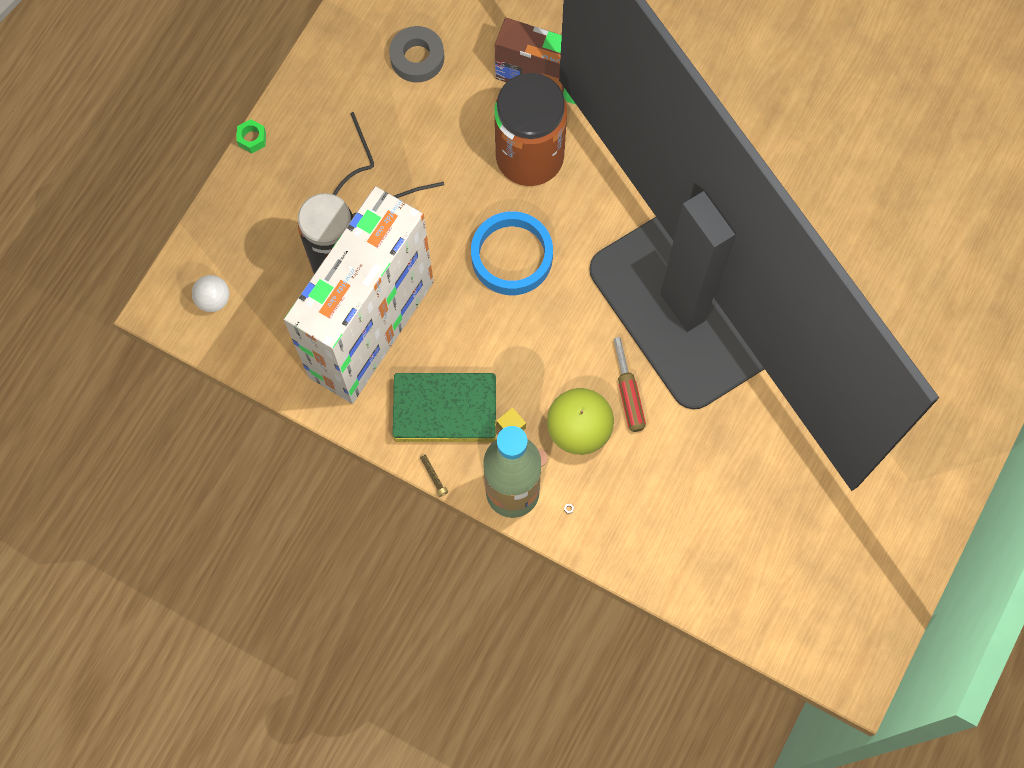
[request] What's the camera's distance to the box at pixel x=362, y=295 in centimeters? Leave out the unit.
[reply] 167
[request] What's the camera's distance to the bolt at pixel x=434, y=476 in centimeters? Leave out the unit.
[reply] 183
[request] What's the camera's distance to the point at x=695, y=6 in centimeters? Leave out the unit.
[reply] 200
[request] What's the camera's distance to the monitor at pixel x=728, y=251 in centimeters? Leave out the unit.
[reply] 166
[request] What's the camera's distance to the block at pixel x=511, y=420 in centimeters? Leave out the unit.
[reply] 183
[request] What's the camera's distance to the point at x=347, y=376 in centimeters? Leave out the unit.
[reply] 177
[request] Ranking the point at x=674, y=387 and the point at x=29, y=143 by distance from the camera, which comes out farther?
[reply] point at x=29, y=143
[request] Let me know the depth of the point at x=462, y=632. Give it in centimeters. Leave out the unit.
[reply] 253
